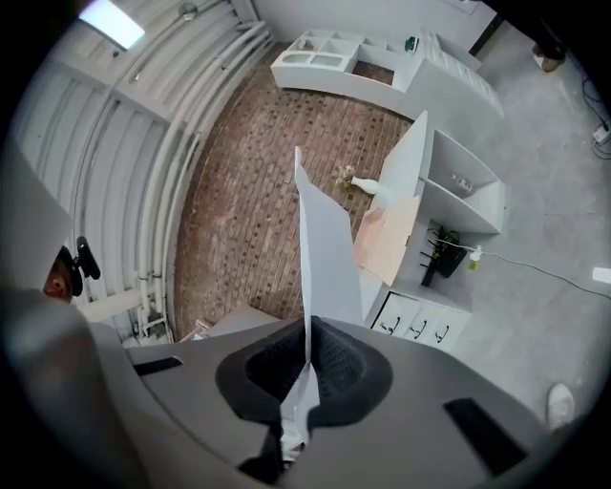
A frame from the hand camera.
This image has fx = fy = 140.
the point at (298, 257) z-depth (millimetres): 1238
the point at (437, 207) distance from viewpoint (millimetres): 733
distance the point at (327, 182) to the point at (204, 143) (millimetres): 1558
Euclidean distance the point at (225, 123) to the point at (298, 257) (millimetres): 1745
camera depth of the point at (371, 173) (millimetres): 1124
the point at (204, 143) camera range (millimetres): 1272
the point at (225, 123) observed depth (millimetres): 1226
